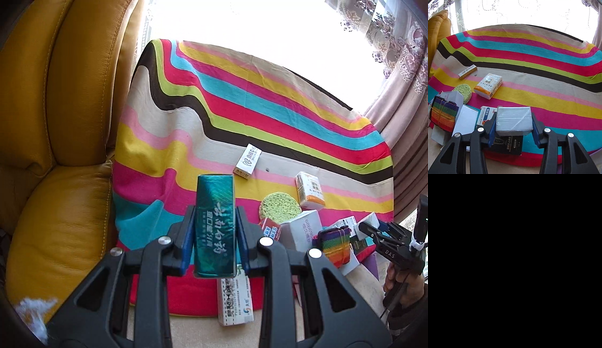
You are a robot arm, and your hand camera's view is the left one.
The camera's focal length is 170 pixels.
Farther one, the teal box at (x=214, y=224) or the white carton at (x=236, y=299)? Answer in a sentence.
In this photo, of the teal box at (x=214, y=224) and the white carton at (x=236, y=299), the more distant one is the white carton.
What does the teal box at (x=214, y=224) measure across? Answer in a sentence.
The width of the teal box at (x=214, y=224) is 0.025 metres.
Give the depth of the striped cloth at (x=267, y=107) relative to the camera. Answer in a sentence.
The depth of the striped cloth at (x=267, y=107) is 0.436 metres.
